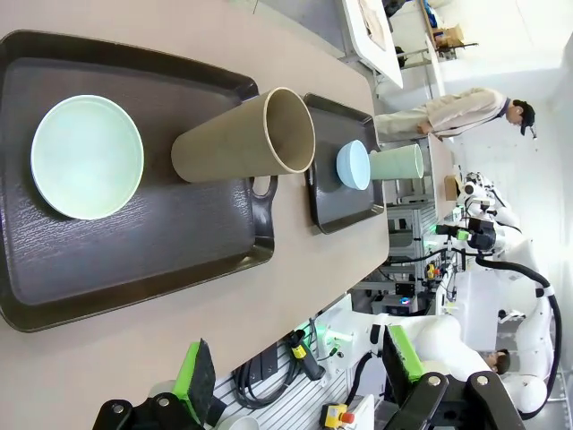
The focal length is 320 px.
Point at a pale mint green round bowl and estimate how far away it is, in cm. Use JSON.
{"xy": [86, 160], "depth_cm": 27.9}
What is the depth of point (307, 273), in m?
0.663
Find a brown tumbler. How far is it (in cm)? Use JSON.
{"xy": [263, 138], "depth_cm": 28.3}
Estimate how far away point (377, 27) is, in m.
1.318
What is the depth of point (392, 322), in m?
0.908
